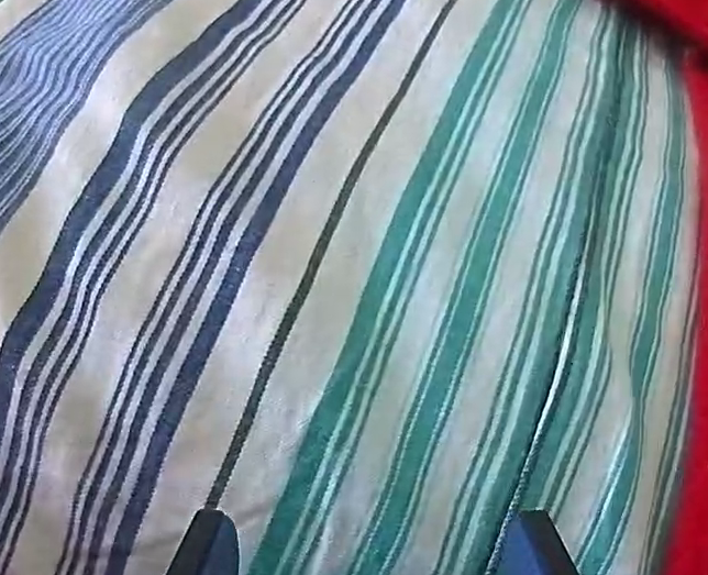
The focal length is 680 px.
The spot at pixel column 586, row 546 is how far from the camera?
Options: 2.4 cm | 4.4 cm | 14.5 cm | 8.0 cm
14.5 cm
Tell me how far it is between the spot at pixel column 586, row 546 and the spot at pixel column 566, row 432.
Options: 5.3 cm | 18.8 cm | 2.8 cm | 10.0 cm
2.8 cm
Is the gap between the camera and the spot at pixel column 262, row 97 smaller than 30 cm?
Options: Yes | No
Yes
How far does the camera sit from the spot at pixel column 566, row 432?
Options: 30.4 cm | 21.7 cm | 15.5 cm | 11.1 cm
15.5 cm
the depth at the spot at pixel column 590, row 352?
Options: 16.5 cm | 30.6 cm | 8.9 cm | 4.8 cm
16.5 cm
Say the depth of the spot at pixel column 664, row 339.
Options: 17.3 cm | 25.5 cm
17.3 cm
